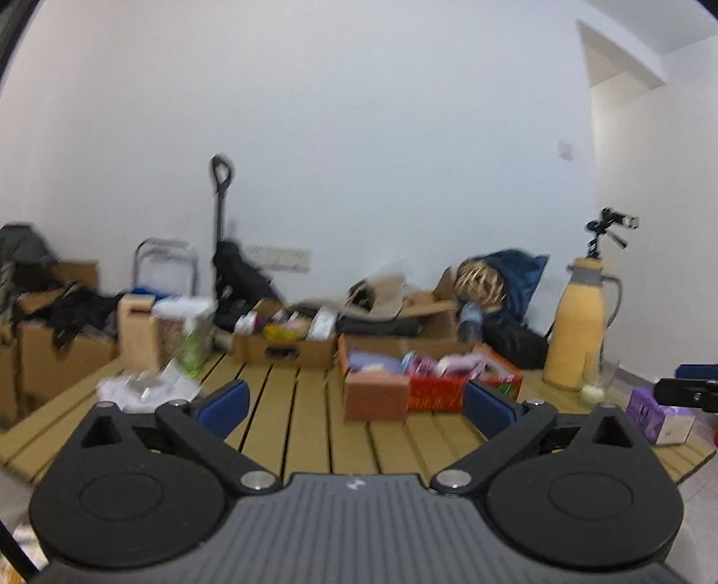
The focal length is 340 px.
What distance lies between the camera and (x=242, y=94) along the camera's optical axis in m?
1.120

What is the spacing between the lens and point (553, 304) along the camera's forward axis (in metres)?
1.384

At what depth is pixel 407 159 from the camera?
123.4cm

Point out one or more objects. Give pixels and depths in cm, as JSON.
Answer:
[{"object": "red box", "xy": [435, 395], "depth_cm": 52.9}, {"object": "slatted wooden table", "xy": [310, 431], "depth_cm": 45.4}]

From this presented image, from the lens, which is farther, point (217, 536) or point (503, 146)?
point (503, 146)

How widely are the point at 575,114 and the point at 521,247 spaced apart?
0.842 m

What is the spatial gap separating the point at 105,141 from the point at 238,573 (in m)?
1.689

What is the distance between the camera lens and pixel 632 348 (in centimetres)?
180.4

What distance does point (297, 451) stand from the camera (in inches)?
15.70

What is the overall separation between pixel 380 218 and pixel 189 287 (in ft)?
2.615

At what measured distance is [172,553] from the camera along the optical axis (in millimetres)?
34

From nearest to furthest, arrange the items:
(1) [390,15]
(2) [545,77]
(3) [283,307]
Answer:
(3) [283,307] < (1) [390,15] < (2) [545,77]

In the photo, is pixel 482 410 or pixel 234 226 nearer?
pixel 482 410

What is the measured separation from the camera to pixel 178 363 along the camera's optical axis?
57.3 centimetres

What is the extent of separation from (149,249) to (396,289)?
0.993m

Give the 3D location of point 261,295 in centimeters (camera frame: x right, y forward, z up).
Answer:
(-30.0, 101.9, 1.5)

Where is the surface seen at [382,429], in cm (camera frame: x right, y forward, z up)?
(3.6, 47.4, -19.3)

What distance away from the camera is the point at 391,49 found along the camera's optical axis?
1146 mm
